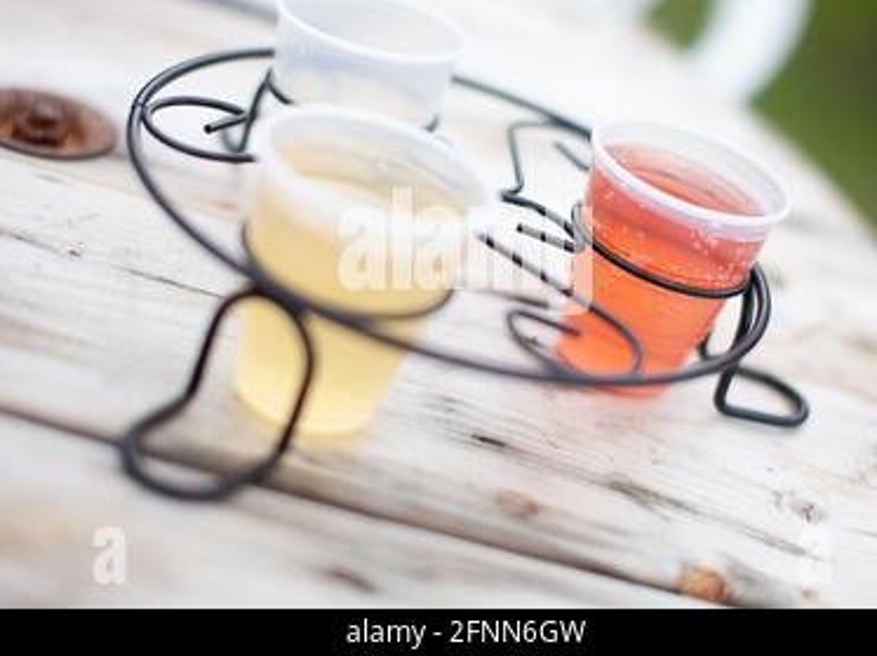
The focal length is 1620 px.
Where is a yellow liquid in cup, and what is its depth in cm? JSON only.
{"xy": [323, 280], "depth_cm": 44.1}
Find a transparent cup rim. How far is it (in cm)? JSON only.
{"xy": [384, 128], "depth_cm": 46.3}
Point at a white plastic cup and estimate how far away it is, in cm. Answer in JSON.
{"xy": [365, 50], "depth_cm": 52.0}
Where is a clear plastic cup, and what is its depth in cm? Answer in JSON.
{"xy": [349, 252], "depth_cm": 43.2}
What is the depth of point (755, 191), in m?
0.53
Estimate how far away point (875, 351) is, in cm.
64.7
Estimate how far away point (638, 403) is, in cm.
55.3
